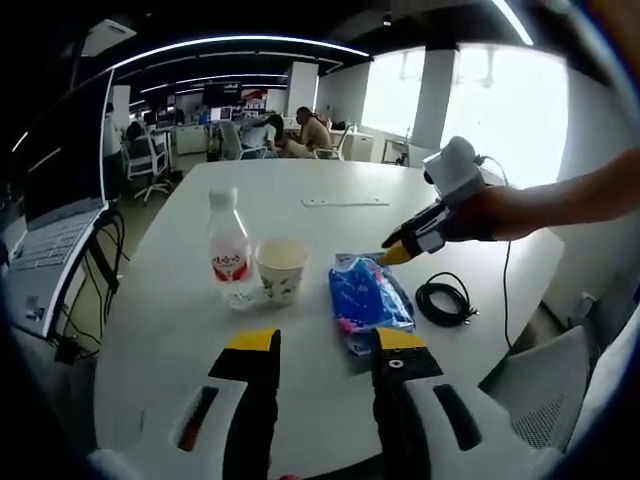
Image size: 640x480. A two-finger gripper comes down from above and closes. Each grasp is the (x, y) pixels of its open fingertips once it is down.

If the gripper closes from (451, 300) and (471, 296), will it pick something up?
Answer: Yes

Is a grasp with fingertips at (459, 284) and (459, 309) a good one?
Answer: No

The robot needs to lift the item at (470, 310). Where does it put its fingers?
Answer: [[444, 294], [472, 297]]

